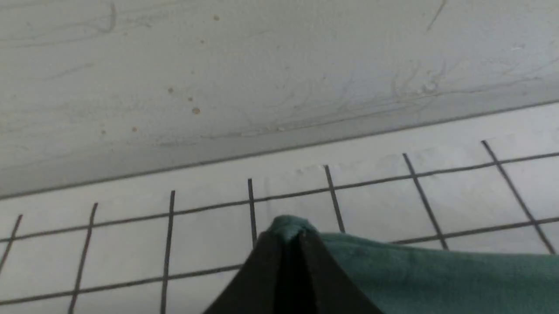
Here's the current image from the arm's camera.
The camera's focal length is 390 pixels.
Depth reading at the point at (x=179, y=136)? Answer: Approx. 26.2 cm
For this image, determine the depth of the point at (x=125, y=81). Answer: Approx. 23.2 cm
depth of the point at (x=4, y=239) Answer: Approx. 23.5 cm
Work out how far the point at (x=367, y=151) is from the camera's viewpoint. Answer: Approx. 24.0 cm
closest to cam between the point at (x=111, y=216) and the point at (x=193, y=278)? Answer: The point at (x=193, y=278)
